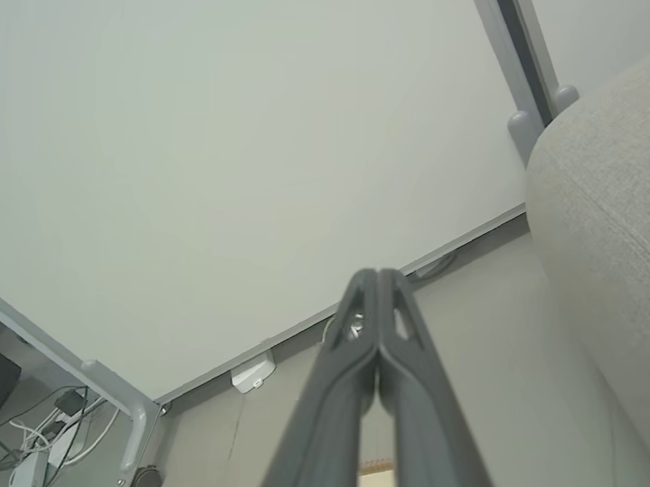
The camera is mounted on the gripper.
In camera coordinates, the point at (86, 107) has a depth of 703 millimetres.
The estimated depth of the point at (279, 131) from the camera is 713 millimetres.
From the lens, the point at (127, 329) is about 918 millimetres away.
